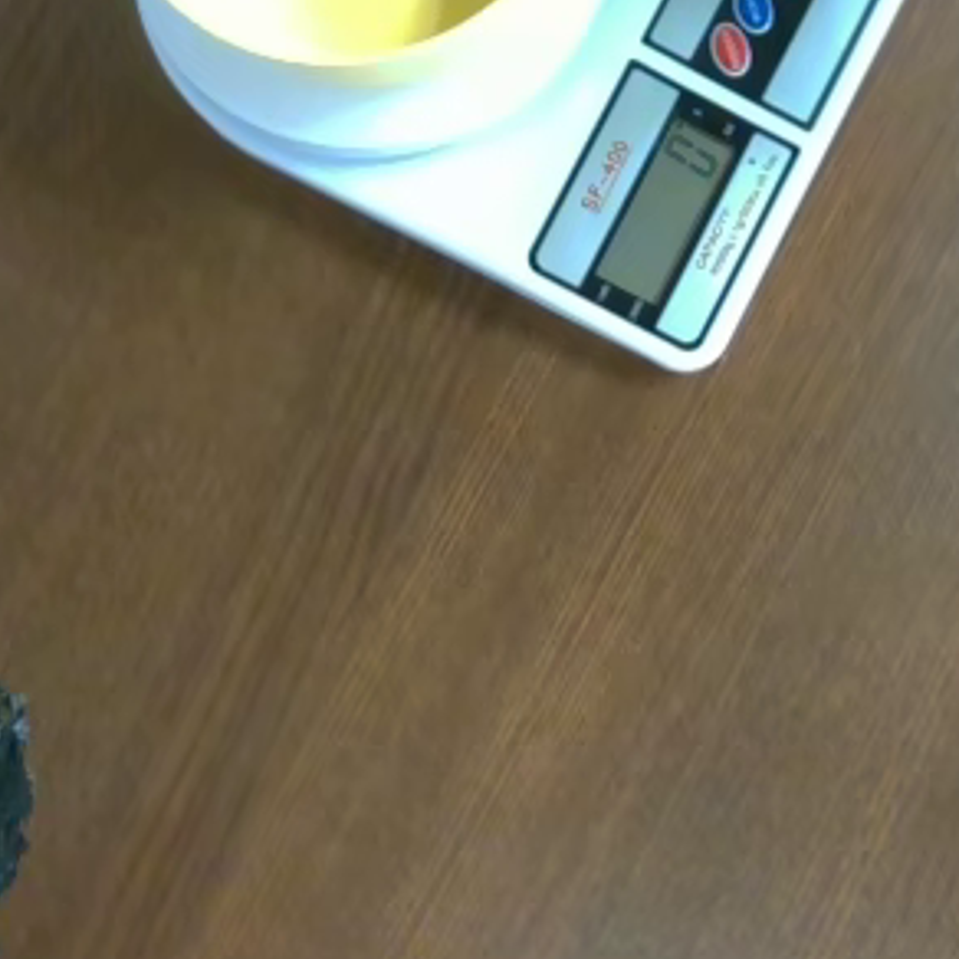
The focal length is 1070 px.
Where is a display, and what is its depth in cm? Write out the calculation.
Location: (684, 175)
Endpoints: (627, 289), (705, 134)
Apparent size = √((705 - 627)² + (289 - 134)²) = 174 px
Actual size ≈ 5.1 cm
Depth = focal length · actual size / apparent size = 1070 · 5.1 / 174 = 31.4 cm
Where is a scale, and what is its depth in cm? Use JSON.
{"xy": [619, 192], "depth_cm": 30.7}
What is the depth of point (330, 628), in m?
0.32
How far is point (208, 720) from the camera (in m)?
0.32
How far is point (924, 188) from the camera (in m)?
0.32
